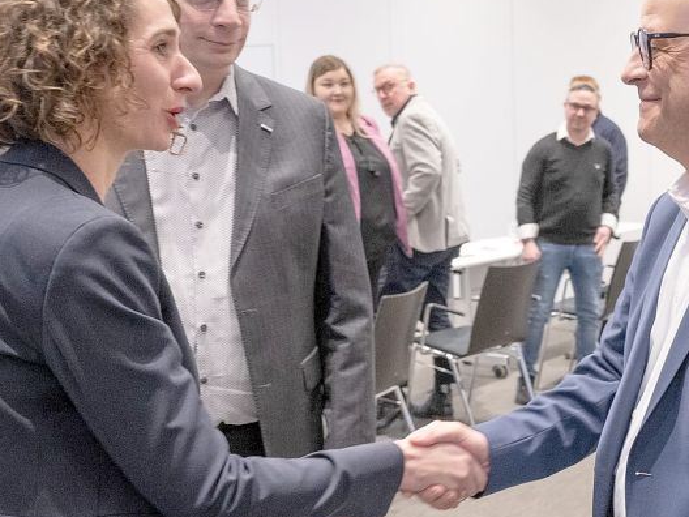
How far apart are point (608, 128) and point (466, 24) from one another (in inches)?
109

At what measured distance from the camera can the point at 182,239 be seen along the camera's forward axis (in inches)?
80.7

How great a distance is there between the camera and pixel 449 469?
1.77m

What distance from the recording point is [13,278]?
126 centimetres

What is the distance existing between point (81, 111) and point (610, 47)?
28.5 feet

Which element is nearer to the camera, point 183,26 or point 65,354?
point 65,354

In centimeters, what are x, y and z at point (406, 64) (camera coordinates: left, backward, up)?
(-58, -1091, 180)

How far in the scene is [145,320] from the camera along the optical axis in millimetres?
1299

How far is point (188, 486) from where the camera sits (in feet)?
4.33

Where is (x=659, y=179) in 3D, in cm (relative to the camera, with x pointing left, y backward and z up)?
(-255, -930, 64)

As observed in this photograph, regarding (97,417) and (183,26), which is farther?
(183,26)

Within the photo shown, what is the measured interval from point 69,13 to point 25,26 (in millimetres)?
51

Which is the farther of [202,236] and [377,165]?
[377,165]

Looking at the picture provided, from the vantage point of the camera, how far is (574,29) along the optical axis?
9761 mm

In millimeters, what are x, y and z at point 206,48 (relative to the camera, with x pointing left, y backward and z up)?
(235, -2046, 359)

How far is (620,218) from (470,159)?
4.95 feet

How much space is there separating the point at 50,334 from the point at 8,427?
116 mm

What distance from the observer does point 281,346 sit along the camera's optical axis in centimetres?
207

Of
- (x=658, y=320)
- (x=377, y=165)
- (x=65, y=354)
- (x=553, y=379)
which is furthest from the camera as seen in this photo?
(x=553, y=379)

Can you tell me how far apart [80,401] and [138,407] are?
61 mm

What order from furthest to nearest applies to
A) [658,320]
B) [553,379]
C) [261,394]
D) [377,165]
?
[553,379], [377,165], [261,394], [658,320]

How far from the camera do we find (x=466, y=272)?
731cm

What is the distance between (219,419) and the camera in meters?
2.05
